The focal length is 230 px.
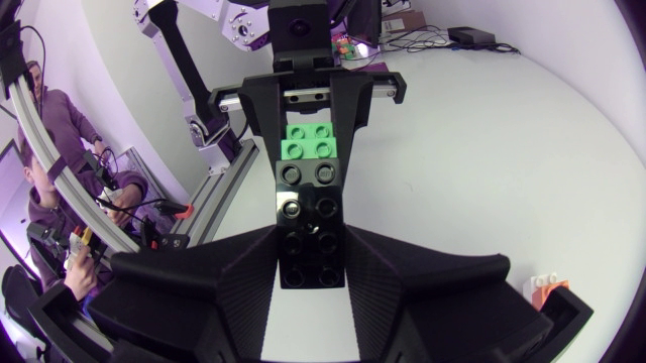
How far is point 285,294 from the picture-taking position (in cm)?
23.6

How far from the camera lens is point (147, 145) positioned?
3.625 feet

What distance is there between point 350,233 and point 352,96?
86 millimetres

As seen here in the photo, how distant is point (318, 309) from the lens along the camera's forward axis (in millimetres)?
210

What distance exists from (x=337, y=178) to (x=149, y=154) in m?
1.465

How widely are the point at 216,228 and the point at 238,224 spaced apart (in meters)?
0.046

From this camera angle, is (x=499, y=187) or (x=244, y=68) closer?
(x=499, y=187)

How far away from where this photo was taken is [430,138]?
1.152ft

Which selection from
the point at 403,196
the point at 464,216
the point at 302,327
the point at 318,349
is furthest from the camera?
the point at 403,196

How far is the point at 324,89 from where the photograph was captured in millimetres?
158

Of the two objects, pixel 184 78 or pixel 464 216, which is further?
pixel 184 78

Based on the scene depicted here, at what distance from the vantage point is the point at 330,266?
101mm

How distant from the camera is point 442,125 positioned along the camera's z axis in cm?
36.4

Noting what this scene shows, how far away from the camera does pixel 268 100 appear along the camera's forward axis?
140 millimetres

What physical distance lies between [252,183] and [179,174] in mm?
1116

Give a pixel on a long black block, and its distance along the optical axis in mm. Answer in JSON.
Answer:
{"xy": [310, 227], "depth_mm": 102}

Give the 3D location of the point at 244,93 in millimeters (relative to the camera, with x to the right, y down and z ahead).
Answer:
(-48, -53, 147)

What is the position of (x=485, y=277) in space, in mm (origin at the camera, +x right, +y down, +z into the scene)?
(38, 24, 36)
